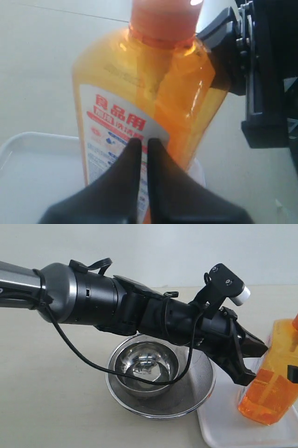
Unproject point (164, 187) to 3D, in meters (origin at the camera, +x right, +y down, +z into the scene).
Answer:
(0.005, 0.028, 0.076)

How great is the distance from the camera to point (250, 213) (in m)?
0.277

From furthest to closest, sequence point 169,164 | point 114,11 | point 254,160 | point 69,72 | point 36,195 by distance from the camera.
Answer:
1. point 114,11
2. point 69,72
3. point 254,160
4. point 36,195
5. point 169,164

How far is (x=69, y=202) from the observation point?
63 mm

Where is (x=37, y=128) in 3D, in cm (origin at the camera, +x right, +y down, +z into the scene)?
(-15.4, 3.8, 32.4)

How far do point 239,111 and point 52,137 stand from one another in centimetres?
29.9

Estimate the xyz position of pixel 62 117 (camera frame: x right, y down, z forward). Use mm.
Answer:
(-127, 24, 344)

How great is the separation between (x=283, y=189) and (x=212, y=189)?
0.097 m

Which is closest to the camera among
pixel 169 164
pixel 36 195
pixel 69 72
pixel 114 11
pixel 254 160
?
pixel 169 164

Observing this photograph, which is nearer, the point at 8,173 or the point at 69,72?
the point at 8,173

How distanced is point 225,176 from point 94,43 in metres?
0.355

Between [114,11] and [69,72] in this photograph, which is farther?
[114,11]

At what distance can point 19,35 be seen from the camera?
1.541ft

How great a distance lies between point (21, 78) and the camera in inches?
15.21

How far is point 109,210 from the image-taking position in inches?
2.37

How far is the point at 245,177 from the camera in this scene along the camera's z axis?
30.9 centimetres

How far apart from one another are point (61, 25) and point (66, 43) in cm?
7.0

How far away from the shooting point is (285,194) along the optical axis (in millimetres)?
298

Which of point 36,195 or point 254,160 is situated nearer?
point 36,195

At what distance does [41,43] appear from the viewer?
0.461 metres

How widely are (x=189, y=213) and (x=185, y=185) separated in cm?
1.9

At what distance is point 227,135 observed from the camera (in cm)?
35.4

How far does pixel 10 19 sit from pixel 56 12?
0.329 ft
